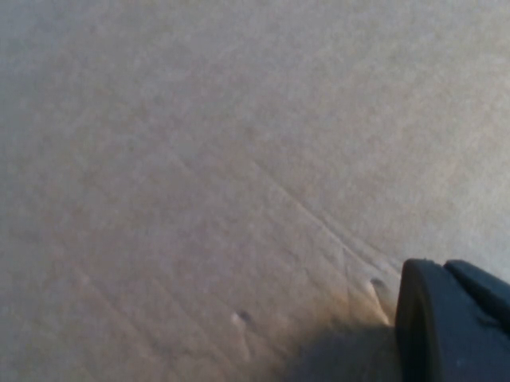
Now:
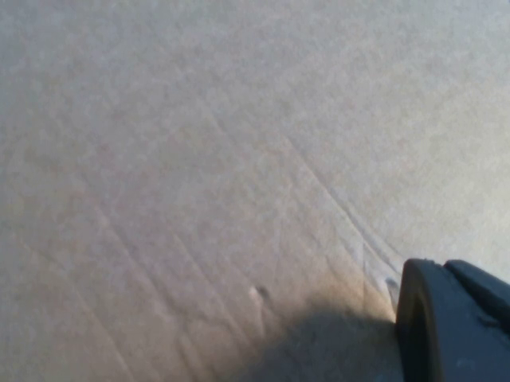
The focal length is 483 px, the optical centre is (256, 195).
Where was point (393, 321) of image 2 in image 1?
[385, 321]
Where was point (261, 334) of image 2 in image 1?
[247, 358]
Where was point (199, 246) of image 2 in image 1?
[177, 284]
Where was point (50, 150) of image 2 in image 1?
[30, 223]
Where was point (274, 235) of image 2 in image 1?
[250, 258]
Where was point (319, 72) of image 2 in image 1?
[279, 91]
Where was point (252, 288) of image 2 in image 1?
[233, 315]
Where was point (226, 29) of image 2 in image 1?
[183, 73]
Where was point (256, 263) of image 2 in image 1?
[235, 290]
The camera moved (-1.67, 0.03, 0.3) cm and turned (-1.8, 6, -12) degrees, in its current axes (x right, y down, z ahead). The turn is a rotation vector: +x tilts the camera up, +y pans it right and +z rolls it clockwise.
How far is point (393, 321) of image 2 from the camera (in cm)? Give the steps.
In image 1: (385, 321)
Lens distortion: small
Corrected for the turn = (385, 321) rotated by (1.8, -6, 12) degrees = (305, 321)
Shift in x = 305 - 393 = -88 px
Pixels from centre = 305 - 256 = 49 px
Depth = (focal length * move right - pixels from centre * move ahead) / shift = (483 * (-1.67) - 49 * 0.3) / (-88) = (-806.61 - 14.7) / (-88) = -821.31 / (-88) = 9.3 cm
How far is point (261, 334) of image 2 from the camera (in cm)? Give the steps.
In image 1: (247, 358)
Lens distortion: small
Corrected for the turn = (247, 358) rotated by (1.8, -6, 12) degrees = (165, 332)
Shift in x = 165 - 261 = -96 px
Pixels from centre = 165 - 256 = -91 px
Depth = (focal length * move right - pixels from centre * move ahead) / shift = (483 * (-1.67) - (-91) * 0.3) / (-96) = (-806.61 - (-27.3)) / (-96) = -779.31 / (-96) = 8.1 cm
